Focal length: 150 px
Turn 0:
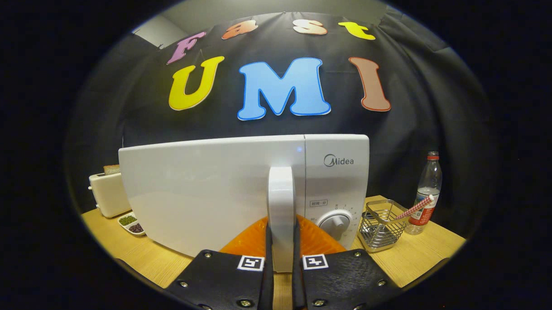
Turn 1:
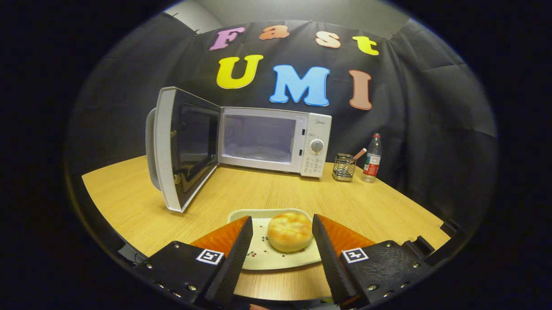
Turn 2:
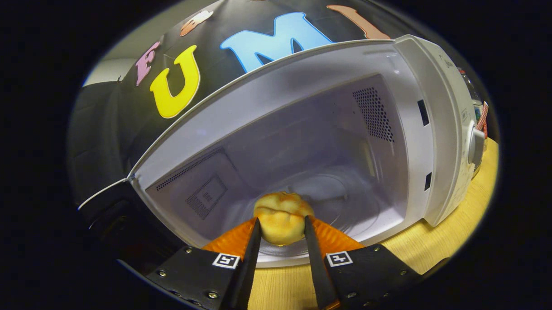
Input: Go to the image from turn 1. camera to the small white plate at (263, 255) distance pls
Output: 16.0 centimetres
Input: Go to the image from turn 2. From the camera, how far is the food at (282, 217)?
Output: 12.4 centimetres
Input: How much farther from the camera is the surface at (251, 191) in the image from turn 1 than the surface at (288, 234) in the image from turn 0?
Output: 26.8 centimetres
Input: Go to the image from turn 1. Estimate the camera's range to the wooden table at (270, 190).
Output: 40.2 centimetres
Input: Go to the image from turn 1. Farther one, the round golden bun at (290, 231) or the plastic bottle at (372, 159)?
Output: The plastic bottle
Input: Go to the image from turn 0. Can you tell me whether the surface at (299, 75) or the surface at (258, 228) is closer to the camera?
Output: The surface at (258, 228)
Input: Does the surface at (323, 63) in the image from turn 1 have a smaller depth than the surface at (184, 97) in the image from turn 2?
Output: Nope
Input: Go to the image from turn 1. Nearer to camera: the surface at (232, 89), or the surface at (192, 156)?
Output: The surface at (192, 156)
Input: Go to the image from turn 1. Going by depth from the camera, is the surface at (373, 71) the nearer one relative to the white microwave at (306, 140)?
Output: Nope
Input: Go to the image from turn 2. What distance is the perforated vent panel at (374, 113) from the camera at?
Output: 11.3 centimetres
